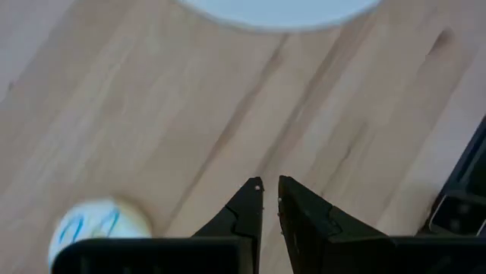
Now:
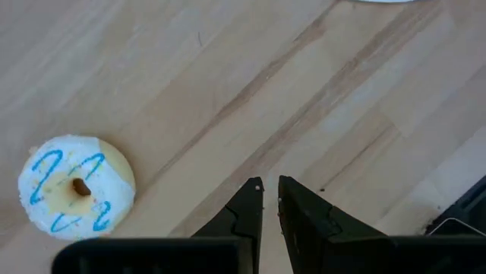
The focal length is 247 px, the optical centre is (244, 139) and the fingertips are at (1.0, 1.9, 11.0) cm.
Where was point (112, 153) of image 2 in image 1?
[125, 208]
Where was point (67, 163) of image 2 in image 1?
[88, 226]
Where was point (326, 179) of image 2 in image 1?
[323, 183]
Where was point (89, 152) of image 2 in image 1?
[106, 211]
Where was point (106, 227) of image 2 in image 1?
out of view
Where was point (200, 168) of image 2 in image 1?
[207, 202]
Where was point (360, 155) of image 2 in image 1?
[347, 156]
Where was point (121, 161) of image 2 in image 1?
[135, 213]
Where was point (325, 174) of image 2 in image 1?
[321, 180]
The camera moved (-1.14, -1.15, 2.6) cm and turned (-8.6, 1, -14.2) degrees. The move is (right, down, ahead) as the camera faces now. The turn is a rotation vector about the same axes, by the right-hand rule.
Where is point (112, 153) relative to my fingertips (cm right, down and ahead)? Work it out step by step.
In image 1: (125, 208)
Lens distortion: small
Without the rotation = (125, 208) rotated by (8.6, -1, 14.2) degrees = (114, 139)
Shift in y = 139 - 153 = -14 px
Pixels from centre = 139 - 139 = 0 px
Depth = (focal length * move down - pixels from centre * move ahead) / shift = (247 * (-1.15) - 0 * 2.6) / (-14) = (-284.05 - 0) / (-14) = -284.05 / (-14) = 20.3 cm
Right of the camera: about -11.0 cm
Down from the camera: about 1.2 cm
From the fingertips = (right, down, depth) - fingertips = (-11.0, 1.2, 20.3) - (1.0, 1.9, 11.0) = (-12.0, -0.7, 9.3) cm
If I closed now, would that point be between the fingertips? no
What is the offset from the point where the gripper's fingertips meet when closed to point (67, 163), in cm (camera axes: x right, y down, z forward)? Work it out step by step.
In image 1: (88, 226)
Lens distortion: small
Without the rotation = (88, 226) rotated by (8.6, -1, 14.2) degrees = (75, 147)
Shift in y = 147 - 163 = -16 px
Pixels from centre = 147 - 139 = 8 px
Depth = (focal length * move down - pixels from centre * move ahead) / shift = (247 * (-1.15) - 8 * 2.6) / (-16) = (-284.05 - 20.8) / (-16) = -304.85 / (-16) = 19.1 cm
Right of the camera: about -13.9 cm
Down from the camera: about 1.9 cm
From the fingertips = (right, down, depth) - fingertips = (-13.9, 1.9, 19.1) - (1.0, 1.9, 11.0) = (-14.9, 0.0, 8.1) cm
If I closed now, would that point be between the fingertips? no
